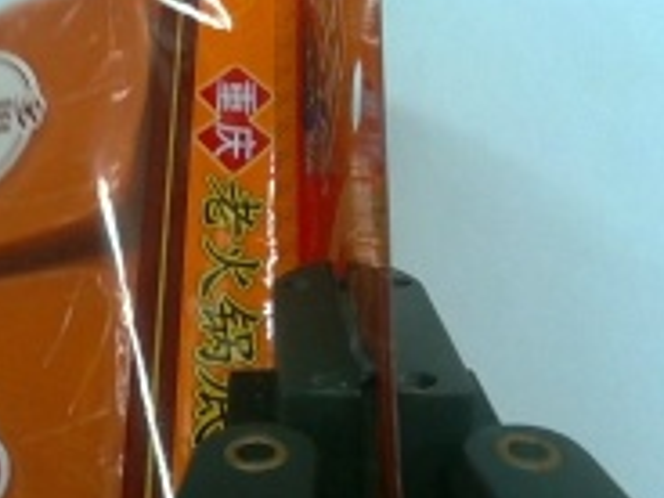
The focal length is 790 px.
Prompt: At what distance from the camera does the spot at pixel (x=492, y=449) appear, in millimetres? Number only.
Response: 72

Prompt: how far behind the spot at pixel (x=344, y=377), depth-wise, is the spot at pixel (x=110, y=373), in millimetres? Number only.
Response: 37

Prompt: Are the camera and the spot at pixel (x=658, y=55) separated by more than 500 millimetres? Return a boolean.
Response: False

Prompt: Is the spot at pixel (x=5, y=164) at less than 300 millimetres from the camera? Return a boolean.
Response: True

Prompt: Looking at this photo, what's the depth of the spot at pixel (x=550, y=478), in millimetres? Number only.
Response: 68

